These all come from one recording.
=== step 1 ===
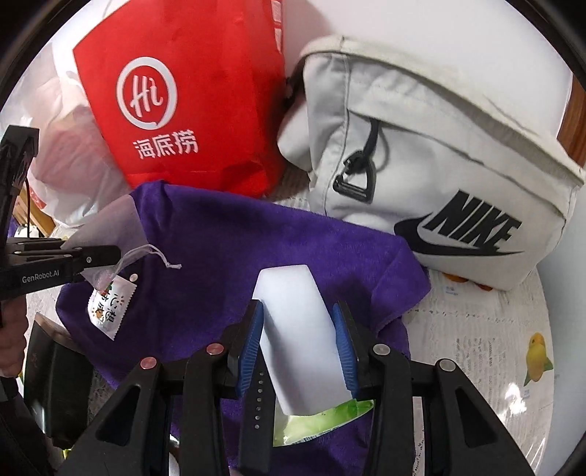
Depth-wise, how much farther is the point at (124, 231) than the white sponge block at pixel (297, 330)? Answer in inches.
2.5in
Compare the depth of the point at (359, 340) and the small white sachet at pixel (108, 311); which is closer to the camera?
the point at (359, 340)
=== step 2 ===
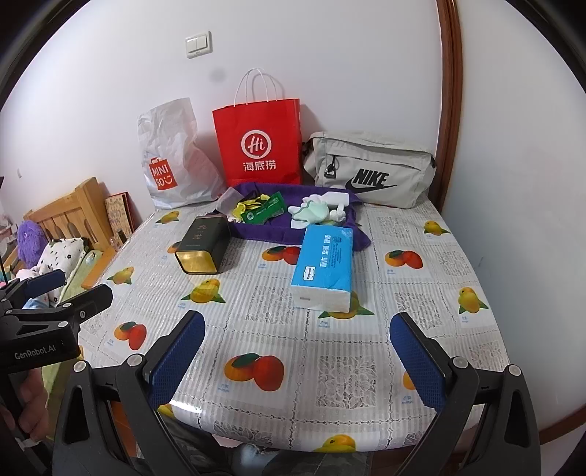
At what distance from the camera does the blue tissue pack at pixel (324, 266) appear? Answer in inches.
13.3in
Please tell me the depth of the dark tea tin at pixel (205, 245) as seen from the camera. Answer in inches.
15.2in
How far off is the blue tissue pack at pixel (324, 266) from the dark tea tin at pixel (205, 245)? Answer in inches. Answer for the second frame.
8.5in
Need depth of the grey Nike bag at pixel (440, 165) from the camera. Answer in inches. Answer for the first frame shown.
5.0in
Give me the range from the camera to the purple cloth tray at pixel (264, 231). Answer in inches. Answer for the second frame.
18.5in
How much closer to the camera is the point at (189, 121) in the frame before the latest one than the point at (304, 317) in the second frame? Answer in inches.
6.5in
